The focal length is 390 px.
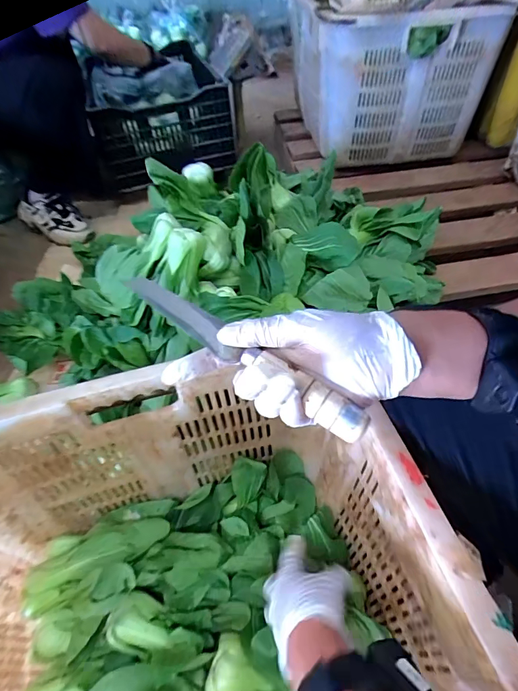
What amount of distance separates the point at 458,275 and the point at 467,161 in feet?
1.696

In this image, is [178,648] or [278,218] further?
[278,218]

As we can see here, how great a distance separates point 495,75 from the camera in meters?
1.059

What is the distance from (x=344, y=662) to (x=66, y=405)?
1.051 ft

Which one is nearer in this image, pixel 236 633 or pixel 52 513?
pixel 236 633

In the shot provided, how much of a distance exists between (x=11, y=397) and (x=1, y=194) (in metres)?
0.689

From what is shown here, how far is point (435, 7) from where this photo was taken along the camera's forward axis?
81.7 centimetres

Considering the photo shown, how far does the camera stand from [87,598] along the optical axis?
430 millimetres

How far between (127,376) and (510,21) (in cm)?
114.9

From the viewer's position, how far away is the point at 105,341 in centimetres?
59.9

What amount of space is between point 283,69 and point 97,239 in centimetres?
140.7

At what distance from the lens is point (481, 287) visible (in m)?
0.800

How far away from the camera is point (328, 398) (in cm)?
25.1

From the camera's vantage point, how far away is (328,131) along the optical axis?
1045 mm

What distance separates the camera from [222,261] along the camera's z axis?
58.3cm

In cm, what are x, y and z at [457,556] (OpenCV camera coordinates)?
(14.3, 15.2, 28.1)

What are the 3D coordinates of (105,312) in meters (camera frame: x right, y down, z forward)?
(-0.326, -0.071, 0.829)

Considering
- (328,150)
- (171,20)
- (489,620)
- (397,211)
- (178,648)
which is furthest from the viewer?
(171,20)

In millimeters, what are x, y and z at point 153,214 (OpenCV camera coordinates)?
(-172, -213, 633)

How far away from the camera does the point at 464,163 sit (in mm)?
1095

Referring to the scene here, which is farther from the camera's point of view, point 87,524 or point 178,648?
point 87,524

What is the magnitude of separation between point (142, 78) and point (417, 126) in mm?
736

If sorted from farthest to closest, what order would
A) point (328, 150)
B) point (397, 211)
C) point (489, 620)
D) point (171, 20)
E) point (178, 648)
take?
point (171, 20) > point (328, 150) > point (397, 211) > point (178, 648) > point (489, 620)
